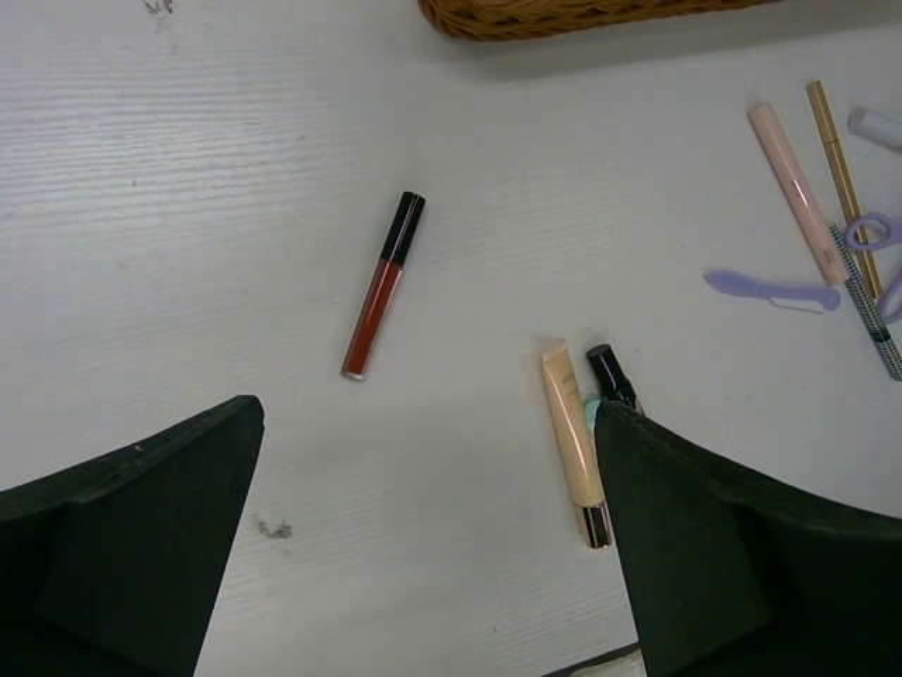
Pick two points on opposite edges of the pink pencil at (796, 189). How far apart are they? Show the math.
Actual span ≈ 13.0 cm
Opposite edges: (757, 105), (840, 282)
Span in pixels = √((840 − 757)² + (282 − 105)²) = 195 px
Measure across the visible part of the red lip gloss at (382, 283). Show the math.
Actual span ≈ 10.2 cm
Opposite edges: (350, 376), (415, 193)
Span in pixels = √((415 − 350)² + (376 − 193)²) = 194 px
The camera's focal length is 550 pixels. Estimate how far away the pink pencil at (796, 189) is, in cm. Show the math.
Depth = focal length × actual span / span in pixels = 550 × 13.0 / 195 = 36.7 cm
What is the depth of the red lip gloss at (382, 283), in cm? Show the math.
Depth = focal length × actual span / span in pixels = 550 × 10.2 / 194 = 28.9 cm
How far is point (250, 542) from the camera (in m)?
0.295
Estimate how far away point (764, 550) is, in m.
0.071
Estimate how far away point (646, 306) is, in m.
0.339
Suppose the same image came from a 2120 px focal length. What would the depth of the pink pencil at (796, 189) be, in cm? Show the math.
Depth = focal length × actual span / span in pixels = 2120 × 13.0 / 195 = 141.3 cm
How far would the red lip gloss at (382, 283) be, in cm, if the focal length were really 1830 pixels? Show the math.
Depth = focal length × actual span / span in pixels = 1830 × 10.2 / 194 = 96.2 cm
